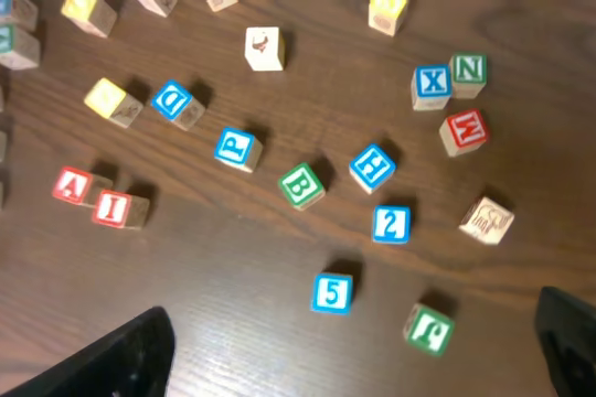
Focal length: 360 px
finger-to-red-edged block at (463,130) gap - 26.0 cm
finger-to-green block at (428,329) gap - 22.0 cm
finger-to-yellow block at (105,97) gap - 35.2 cm
